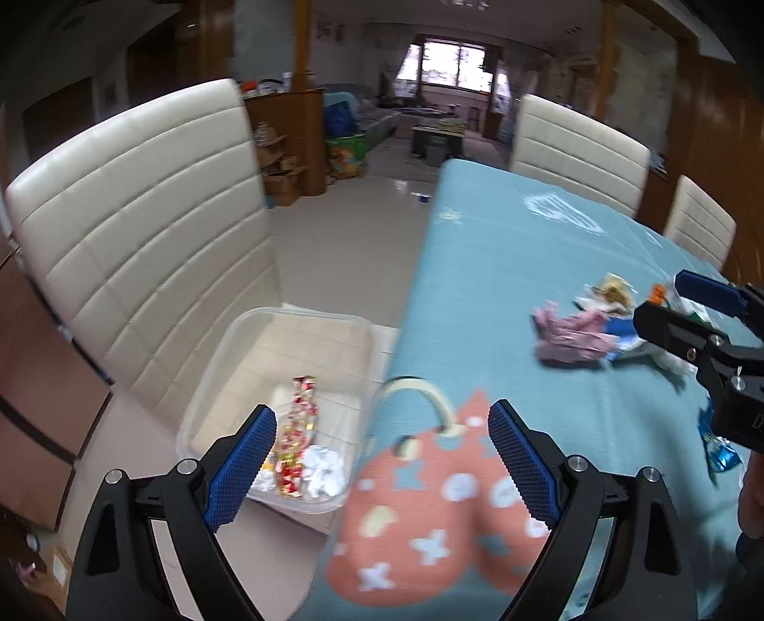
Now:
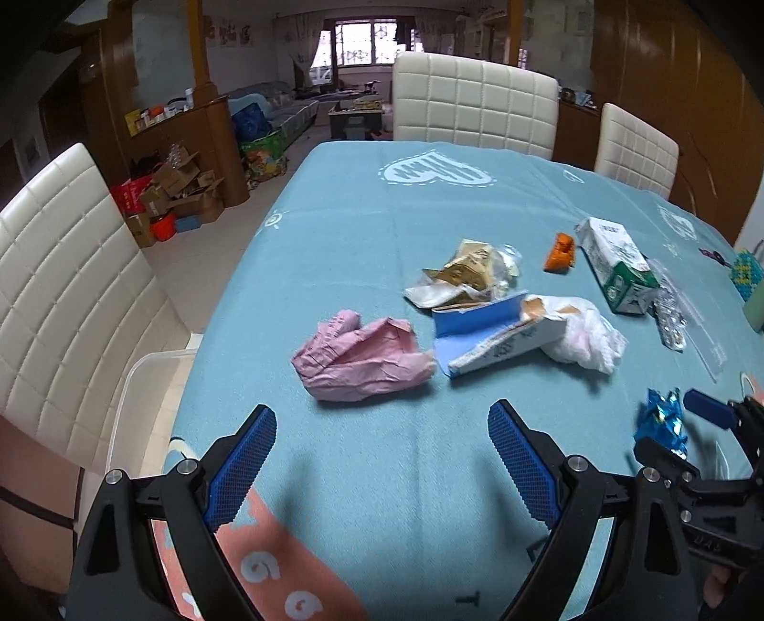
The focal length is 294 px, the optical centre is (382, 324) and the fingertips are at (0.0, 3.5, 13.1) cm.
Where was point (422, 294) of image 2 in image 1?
[589, 303]
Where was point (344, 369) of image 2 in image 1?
[579, 334]
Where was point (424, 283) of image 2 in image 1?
[589, 296]
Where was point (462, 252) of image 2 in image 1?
[610, 280]
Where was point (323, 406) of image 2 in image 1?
[544, 364]
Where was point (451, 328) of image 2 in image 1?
[609, 330]
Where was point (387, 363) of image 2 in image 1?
[597, 338]
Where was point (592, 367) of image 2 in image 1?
[679, 373]
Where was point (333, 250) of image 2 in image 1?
[515, 256]
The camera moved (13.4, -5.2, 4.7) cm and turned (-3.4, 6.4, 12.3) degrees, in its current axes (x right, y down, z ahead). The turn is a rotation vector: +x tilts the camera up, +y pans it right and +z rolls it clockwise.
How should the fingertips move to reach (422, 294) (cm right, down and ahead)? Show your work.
In image 1: (589, 303)
Lens distortion: too large to triangulate
Estimated depth ~ 20.1 cm
Right of the camera = (x - centre x) * depth / focal length = (422 - 382) * 20.1 / 294 = 2.7 cm
Down from the camera = (y - centre y) * depth / focal length = (294 - 324) * 20.1 / 294 = -2.1 cm
From the fingertips = (right, down, depth) - fingertips = (2.7, -2.1, 20.1) - (0.0, 3.5, 13.1) = (2.7, -5.6, 7.0) cm
Would the fingertips close on that exact spot? no
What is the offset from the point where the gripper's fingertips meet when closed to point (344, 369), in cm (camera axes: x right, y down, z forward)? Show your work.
In image 1: (579, 334)
Lens distortion: too large to triangulate
Estimated depth ~ 14.0 cm
Right of the camera = (x - centre x) * depth / focal length = (344 - 382) * 14.0 / 294 = -1.8 cm
Down from the camera = (y - centre y) * depth / focal length = (369 - 324) * 14.0 / 294 = 2.1 cm
From the fingertips = (right, down, depth) - fingertips = (-1.8, 2.1, 14.0) - (0.0, 3.5, 13.1) = (-1.8, -1.4, 0.9) cm
Would the fingertips close on that exact spot? maybe
